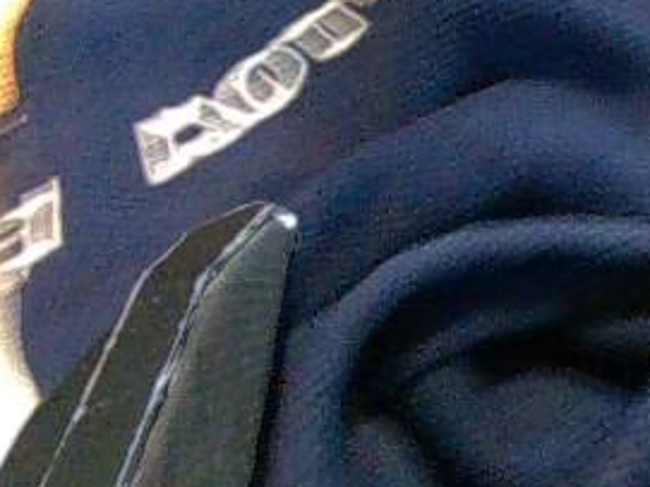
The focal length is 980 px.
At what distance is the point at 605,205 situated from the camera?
109 mm

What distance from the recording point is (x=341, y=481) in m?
0.099

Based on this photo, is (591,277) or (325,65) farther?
(325,65)

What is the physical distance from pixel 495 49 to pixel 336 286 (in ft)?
0.123

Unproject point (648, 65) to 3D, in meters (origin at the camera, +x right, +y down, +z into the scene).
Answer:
(0.040, -0.022, 0.116)

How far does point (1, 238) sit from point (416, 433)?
8.9 centimetres

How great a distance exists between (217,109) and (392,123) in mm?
28

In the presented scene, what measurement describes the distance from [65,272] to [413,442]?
5.1 cm

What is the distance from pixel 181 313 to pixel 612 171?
5.2 centimetres

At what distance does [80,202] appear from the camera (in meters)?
0.134

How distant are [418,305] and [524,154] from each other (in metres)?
0.022

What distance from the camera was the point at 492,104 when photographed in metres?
0.115

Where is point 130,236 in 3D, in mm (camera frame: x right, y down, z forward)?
(-24, -1, 129)

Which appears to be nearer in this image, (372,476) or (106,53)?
(372,476)

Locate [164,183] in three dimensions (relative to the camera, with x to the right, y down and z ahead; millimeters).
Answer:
(-20, -8, 132)

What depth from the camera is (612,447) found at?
0.092 m

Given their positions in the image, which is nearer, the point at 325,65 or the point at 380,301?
the point at 380,301

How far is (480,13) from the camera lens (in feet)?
0.401

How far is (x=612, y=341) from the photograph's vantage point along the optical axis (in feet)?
0.339

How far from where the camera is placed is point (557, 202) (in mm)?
110

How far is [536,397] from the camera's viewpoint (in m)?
0.105
